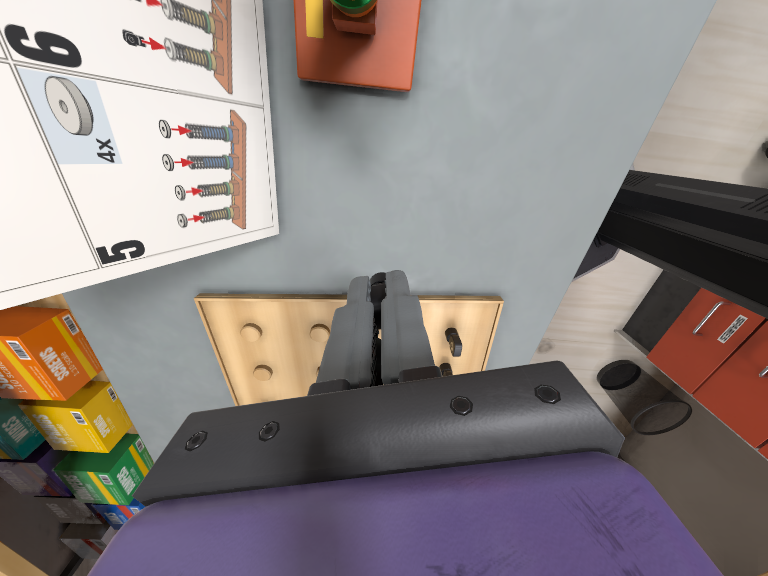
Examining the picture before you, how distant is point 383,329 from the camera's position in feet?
0.339

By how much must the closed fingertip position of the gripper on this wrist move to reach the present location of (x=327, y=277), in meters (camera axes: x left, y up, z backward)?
(0.064, 0.016, -0.158)

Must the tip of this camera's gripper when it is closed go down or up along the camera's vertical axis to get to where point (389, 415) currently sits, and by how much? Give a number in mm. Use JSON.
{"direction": "down", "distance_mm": 24}

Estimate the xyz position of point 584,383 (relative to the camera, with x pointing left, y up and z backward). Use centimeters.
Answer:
(-118.2, -56.3, -158.9)

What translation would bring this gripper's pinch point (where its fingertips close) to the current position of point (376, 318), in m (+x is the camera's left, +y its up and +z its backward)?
(0.003, -0.011, 0.018)

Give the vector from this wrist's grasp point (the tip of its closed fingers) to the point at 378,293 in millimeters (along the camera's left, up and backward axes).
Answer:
(2, 1, 17)

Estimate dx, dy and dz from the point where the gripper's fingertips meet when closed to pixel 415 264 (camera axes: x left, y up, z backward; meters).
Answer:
(-0.037, 0.030, -0.151)

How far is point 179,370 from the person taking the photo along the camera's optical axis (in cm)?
38.2

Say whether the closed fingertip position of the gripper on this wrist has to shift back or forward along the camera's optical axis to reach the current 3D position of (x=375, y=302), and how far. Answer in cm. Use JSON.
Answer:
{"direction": "back", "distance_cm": 2.1}

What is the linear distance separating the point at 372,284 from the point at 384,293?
0.81 inches

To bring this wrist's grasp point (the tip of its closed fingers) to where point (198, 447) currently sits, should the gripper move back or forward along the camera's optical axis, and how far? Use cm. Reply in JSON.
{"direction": "back", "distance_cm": 9.3}

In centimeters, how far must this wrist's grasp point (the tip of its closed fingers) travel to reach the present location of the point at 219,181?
16.5

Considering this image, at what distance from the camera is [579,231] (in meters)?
0.287

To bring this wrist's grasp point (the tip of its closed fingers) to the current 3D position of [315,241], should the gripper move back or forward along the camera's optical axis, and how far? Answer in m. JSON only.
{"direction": "forward", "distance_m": 0.136}

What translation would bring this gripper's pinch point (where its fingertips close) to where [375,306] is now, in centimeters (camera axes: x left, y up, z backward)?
(0.3, -0.5, 2.1)

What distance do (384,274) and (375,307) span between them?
0.108 feet

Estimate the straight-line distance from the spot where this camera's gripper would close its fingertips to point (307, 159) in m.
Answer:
0.172

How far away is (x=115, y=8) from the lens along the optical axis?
0.138 meters

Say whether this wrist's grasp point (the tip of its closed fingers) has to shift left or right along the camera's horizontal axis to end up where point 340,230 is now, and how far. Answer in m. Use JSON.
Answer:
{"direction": "left", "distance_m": 0.045}
